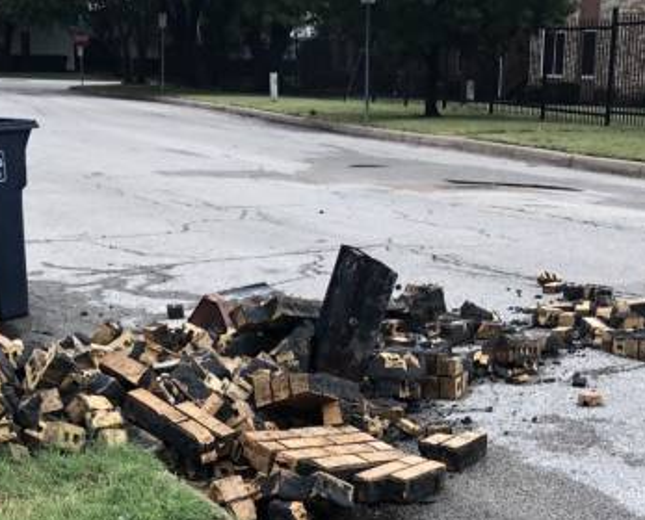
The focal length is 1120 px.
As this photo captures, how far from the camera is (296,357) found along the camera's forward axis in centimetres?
531

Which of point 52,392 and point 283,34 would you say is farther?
point 283,34

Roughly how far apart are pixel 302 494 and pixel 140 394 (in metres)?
0.84

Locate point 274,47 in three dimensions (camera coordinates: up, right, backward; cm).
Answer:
(896, -205, -4779)

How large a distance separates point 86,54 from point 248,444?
7417 cm

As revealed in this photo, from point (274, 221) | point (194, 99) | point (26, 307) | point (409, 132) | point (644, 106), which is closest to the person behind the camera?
point (26, 307)

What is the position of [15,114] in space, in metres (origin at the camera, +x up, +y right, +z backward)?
(3.49, -7.36, -26.97)

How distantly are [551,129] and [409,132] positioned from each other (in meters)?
3.07

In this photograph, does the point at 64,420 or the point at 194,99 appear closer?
the point at 64,420

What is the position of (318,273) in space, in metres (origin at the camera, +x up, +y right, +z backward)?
(-0.10, -0.03, -8.11)

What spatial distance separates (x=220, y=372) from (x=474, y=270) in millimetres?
3893

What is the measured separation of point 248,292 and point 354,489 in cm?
241

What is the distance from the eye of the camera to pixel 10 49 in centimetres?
7991

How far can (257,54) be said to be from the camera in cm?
5088

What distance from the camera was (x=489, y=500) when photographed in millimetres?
4193

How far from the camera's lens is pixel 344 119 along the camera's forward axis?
1048 inches

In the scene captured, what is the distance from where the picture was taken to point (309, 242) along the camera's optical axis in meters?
9.57

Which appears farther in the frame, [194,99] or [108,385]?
[194,99]

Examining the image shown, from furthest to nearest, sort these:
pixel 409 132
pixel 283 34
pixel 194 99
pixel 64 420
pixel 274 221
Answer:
pixel 283 34 > pixel 194 99 > pixel 409 132 > pixel 274 221 > pixel 64 420

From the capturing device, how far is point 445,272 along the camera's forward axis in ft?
27.3

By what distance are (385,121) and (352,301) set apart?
21194mm

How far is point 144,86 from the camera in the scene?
49.1 m

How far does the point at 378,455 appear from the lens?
4372 millimetres
